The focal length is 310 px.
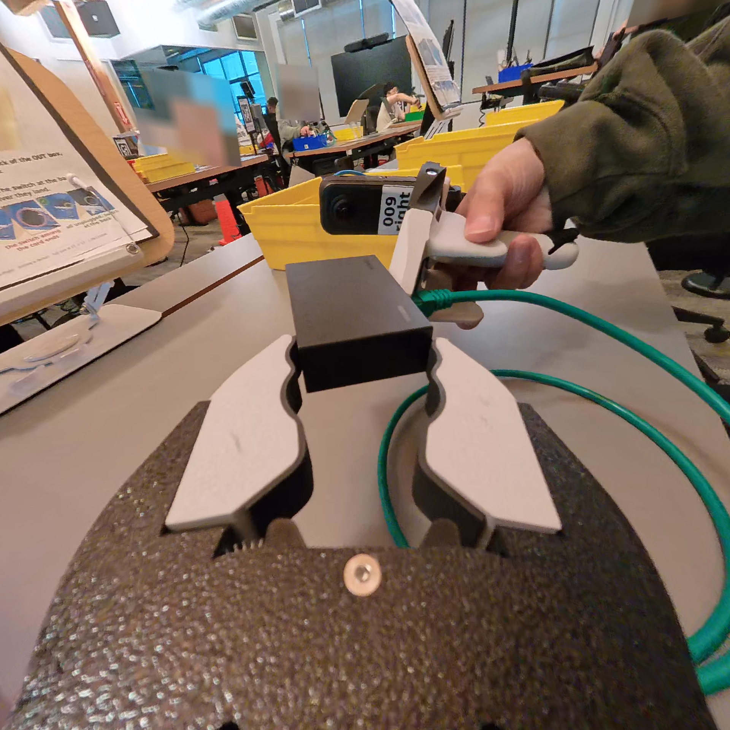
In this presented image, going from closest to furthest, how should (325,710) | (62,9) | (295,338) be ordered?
1. (325,710)
2. (295,338)
3. (62,9)

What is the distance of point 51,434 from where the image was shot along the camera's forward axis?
0.918 ft

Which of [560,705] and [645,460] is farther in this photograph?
[645,460]

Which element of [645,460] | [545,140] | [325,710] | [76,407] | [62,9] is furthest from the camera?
[62,9]

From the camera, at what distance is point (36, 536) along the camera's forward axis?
202 mm

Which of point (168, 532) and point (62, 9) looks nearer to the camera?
point (168, 532)

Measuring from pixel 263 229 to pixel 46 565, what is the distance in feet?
1.44

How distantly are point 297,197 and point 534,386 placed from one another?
515 millimetres

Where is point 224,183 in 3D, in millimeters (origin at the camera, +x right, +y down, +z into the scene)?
(-856, -1107, 1871)

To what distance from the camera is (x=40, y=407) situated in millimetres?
314

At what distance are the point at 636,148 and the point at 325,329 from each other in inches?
9.24

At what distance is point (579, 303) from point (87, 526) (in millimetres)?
455

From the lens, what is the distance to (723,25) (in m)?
0.18

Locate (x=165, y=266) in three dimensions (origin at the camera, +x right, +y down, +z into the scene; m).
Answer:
(-1.994, -0.987, 3.062)

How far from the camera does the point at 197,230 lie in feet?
13.61

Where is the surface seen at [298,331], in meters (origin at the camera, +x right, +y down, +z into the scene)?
(-0.026, -0.013, 0.119)

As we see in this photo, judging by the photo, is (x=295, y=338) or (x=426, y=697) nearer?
(x=426, y=697)

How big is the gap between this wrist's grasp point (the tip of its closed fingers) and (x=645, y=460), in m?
0.18

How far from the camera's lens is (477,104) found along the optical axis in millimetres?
4973

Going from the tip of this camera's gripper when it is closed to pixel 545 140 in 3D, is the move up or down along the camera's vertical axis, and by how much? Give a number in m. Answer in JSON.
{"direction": "up", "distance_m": 0.141}

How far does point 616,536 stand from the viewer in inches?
2.28

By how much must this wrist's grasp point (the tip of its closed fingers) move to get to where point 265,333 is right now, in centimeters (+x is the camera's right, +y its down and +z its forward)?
(-11.8, -2.7, 22.3)

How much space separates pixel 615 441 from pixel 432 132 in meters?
1.24

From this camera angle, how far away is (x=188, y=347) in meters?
0.37

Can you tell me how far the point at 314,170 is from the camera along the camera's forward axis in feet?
10.60

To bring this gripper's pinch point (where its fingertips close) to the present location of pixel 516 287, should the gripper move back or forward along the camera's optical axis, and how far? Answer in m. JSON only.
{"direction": "forward", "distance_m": 0.079}

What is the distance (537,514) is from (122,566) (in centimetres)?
7.8
